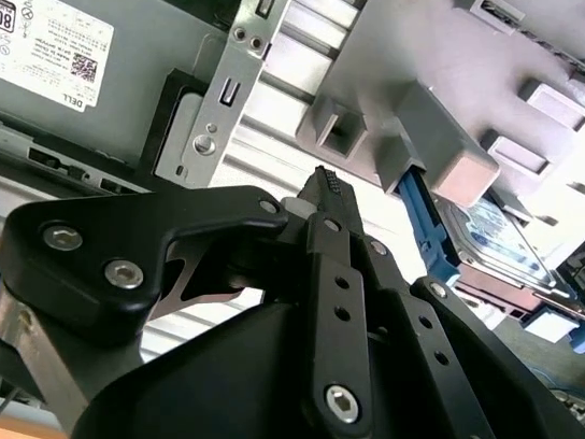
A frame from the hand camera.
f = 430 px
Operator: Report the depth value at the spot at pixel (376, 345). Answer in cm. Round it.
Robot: 9 cm
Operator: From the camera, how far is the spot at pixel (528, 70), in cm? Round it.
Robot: 32 cm
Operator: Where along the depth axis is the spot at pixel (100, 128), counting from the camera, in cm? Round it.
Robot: 20 cm
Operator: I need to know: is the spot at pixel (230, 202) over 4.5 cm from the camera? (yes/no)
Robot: yes
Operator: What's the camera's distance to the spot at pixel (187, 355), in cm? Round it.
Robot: 7 cm
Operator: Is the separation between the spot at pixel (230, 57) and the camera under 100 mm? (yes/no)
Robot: no
